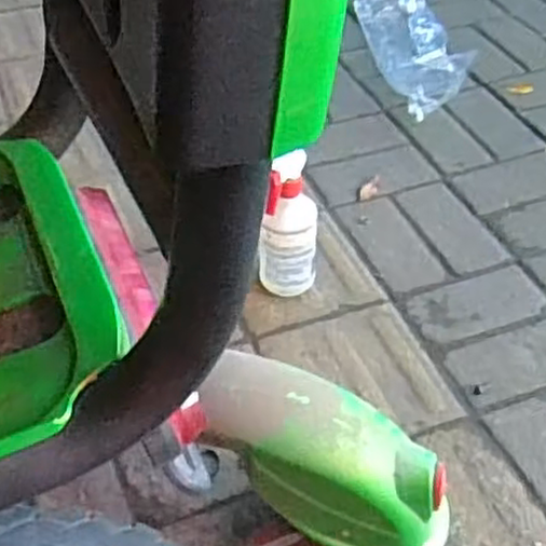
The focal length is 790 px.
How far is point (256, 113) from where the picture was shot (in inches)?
5.99

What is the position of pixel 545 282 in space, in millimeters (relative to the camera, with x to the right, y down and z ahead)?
(371, 13, 1080)

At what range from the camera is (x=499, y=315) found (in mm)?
1027

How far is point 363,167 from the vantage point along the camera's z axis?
1.251 m

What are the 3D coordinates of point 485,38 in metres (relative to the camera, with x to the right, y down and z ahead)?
(0.409, -0.452, 1.541)

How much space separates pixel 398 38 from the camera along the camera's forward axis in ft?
4.972

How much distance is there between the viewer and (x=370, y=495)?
0.687 meters

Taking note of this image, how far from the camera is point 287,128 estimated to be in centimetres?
15.8

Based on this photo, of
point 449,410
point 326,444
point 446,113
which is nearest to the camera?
point 326,444

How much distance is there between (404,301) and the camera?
3.427ft

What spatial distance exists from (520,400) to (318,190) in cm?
44.9

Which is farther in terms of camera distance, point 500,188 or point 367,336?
point 500,188

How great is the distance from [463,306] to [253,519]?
0.409 m

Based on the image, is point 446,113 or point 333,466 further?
point 446,113

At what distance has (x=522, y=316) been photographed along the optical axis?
1028mm

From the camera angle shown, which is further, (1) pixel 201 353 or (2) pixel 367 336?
(2) pixel 367 336

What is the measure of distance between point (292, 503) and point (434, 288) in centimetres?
44.6

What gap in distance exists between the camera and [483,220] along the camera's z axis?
1171 millimetres

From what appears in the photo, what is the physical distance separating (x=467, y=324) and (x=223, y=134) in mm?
908

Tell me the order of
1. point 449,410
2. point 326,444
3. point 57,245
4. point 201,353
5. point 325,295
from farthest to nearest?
point 325,295 > point 449,410 > point 326,444 > point 57,245 > point 201,353

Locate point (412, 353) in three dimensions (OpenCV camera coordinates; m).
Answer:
(0.174, 0.100, 0.986)

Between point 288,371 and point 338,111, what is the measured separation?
0.773 metres

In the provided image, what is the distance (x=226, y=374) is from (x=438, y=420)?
340 millimetres
